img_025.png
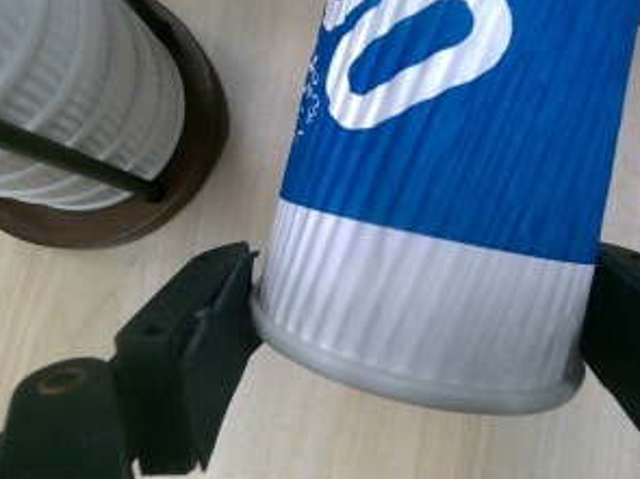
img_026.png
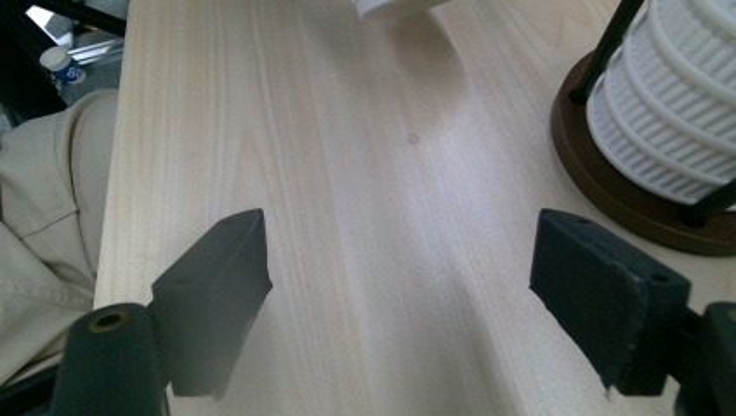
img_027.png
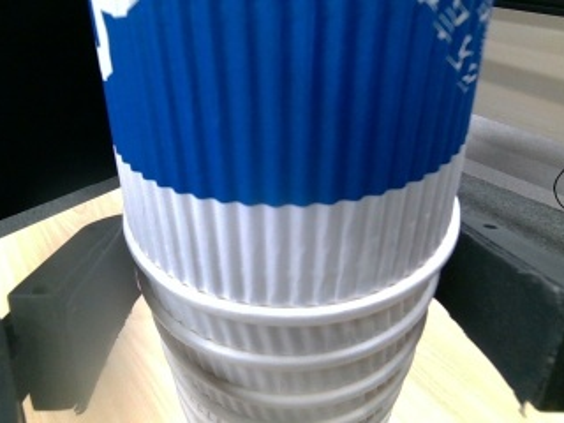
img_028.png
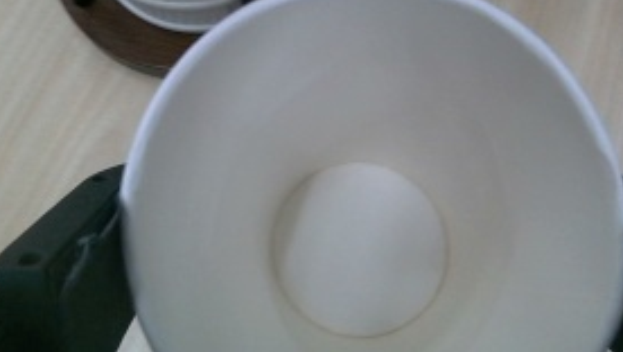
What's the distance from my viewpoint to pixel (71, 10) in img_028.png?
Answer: approximately 173 millimeters
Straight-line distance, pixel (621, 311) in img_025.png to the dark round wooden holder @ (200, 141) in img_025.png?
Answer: approximately 159 millimeters
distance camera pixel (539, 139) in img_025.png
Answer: approximately 63 millimeters
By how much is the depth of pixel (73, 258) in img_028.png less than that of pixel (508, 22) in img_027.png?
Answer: 1332 millimeters
